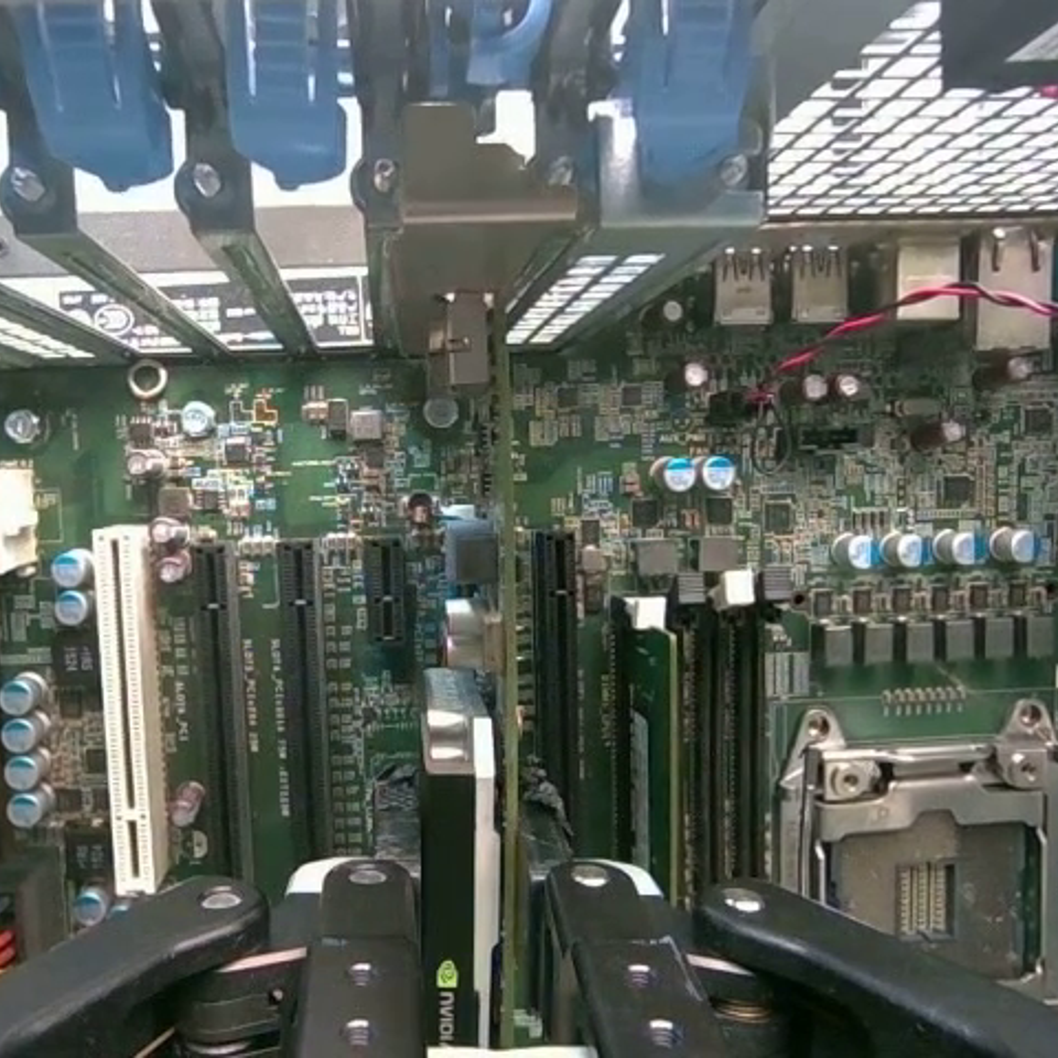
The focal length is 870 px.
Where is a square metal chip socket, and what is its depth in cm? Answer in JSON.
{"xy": [918, 838], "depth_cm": 21.9}
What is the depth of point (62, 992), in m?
0.08
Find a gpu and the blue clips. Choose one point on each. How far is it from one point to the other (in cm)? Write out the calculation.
Gpu: pixel (461, 880), depth: about 12.4 cm
Blue clips: pixel (89, 89), depth: about 8.5 cm
Difference across the image: about 10.1 cm
Depth difference = 12.4 - 8.5 = 3.9 cm
Distance = sqrt(difference across the image^2 + depth difference^2) = sqrt(10.1^2 + 3.9^2) = 10.8 cm
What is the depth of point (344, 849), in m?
0.22
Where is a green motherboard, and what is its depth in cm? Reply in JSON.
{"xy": [862, 444], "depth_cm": 21.4}
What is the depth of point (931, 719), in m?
0.22
